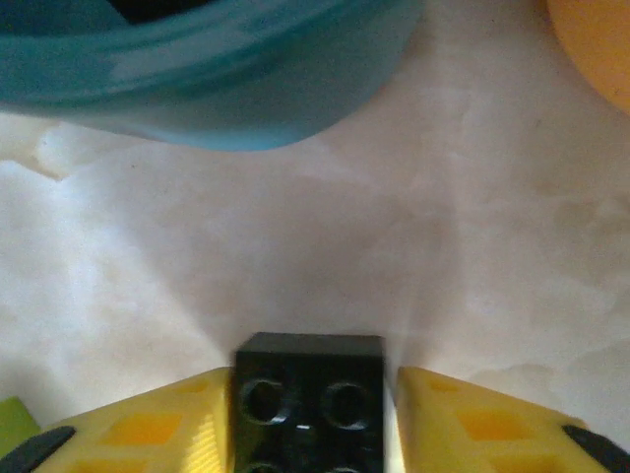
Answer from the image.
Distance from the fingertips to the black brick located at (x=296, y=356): 1.9 cm.
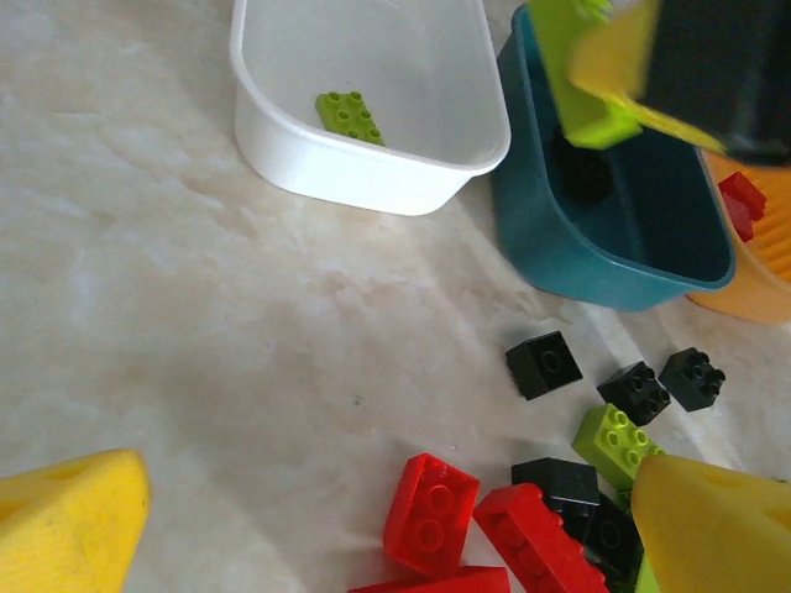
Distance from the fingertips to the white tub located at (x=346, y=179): 20.3 cm.
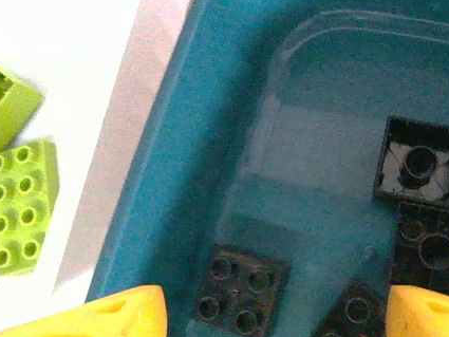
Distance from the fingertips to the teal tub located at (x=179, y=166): 7.8 cm.
